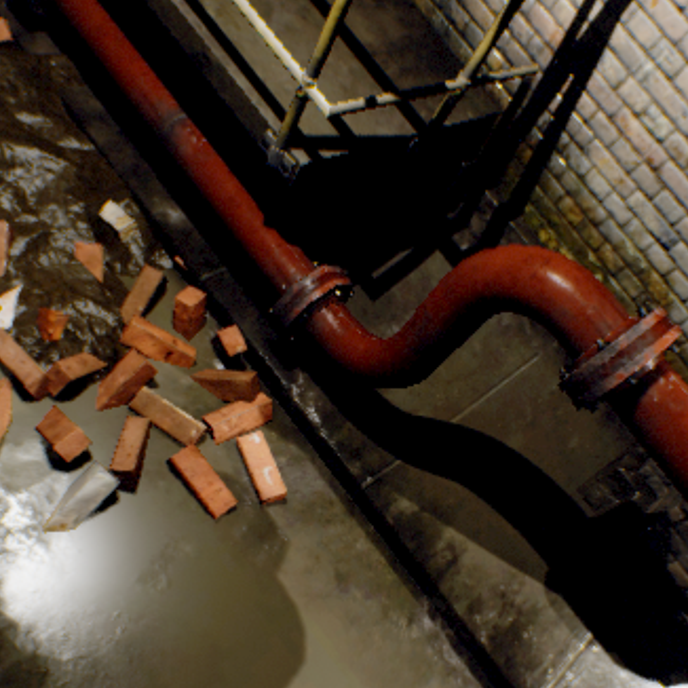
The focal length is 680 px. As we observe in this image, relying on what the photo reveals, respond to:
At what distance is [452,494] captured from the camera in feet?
10.5

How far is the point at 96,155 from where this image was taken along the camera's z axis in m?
3.53

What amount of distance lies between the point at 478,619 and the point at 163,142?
2.59 m

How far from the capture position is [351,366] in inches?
115

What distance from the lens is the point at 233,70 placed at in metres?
2.84

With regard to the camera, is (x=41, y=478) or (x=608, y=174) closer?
(x=41, y=478)

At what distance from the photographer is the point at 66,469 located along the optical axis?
2.67 m

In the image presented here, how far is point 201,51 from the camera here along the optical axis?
2.88 meters

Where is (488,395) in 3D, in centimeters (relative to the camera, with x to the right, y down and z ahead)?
(76, 29, 351)

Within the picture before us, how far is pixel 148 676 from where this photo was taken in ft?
7.69

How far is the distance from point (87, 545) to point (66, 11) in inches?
96.2

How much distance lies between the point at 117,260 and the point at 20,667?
72.7 inches

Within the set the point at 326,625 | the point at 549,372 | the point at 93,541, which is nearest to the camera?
the point at 93,541

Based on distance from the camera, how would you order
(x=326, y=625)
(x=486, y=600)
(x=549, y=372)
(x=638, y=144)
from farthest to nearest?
(x=549, y=372) > (x=638, y=144) > (x=486, y=600) > (x=326, y=625)

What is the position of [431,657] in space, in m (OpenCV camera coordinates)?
(0.39, 1.42, 2.83)

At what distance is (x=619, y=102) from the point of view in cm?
318

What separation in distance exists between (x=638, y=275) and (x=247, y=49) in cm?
204

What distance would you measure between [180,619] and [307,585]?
0.56m

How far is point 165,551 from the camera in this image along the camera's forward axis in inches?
104

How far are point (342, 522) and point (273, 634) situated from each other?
0.62 m

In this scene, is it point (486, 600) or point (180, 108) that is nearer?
point (486, 600)

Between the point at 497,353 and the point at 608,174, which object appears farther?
the point at 497,353

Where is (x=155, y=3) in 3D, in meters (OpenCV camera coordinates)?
(-0.74, -1.31, 2.98)
